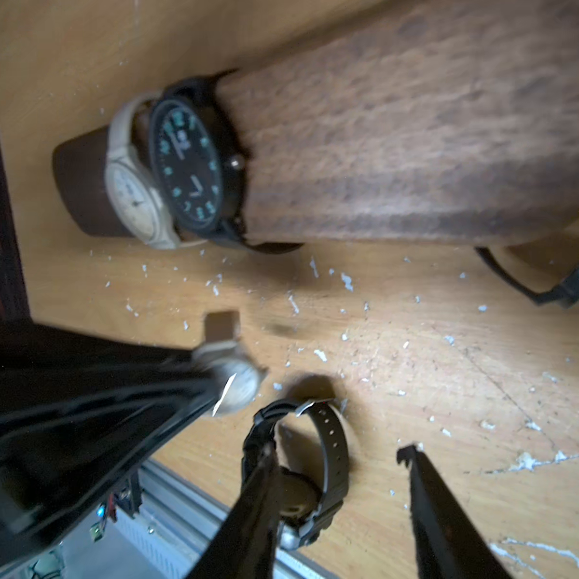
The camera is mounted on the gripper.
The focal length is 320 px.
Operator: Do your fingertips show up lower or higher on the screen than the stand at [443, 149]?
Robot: The fingertips are lower in the photo.
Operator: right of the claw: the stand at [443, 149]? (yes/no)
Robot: yes
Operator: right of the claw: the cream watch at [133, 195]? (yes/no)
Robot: no
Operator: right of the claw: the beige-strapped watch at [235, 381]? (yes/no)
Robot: no
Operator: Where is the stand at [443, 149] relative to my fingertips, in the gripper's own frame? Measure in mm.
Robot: The fingertips will meet the stand at [443, 149] after a gripper-frame move of 23 mm right, 81 mm up and 12 mm forward.
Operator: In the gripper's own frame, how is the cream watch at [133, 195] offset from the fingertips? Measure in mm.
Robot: It's 82 mm left, 61 mm up and 68 mm forward in the gripper's frame.
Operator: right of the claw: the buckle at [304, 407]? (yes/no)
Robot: no
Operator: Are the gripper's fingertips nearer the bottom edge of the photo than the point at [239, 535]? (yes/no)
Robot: No.
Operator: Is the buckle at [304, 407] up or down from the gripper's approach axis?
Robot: In the gripper's frame, the vertical direction toward the buckle at [304, 407] is down.
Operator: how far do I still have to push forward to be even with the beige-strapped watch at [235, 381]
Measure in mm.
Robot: 43 mm forward.
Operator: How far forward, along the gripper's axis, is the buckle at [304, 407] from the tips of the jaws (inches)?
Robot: 3.0 in more.
